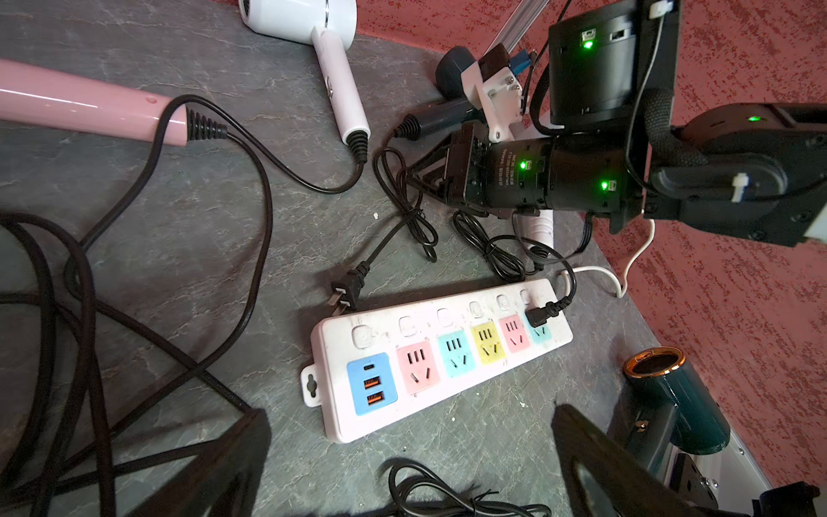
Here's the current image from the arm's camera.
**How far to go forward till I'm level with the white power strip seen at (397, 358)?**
0.107 metres or so.

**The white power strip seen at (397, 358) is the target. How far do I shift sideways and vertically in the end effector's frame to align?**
Shift 0.010 metres to the left and 0.081 metres down.

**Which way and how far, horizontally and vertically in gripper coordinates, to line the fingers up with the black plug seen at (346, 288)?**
To center the black plug seen at (346, 288) on the tool axis, the gripper moves 0.055 metres to the left and 0.047 metres down.

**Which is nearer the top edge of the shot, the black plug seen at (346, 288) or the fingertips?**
The black plug seen at (346, 288) is closer to the top edge than the fingertips.

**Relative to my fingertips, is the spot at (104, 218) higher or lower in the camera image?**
In the camera image, the spot at (104, 218) appears higher than the fingertips.

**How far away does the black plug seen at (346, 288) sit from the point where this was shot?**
Roughly 0.249 metres.

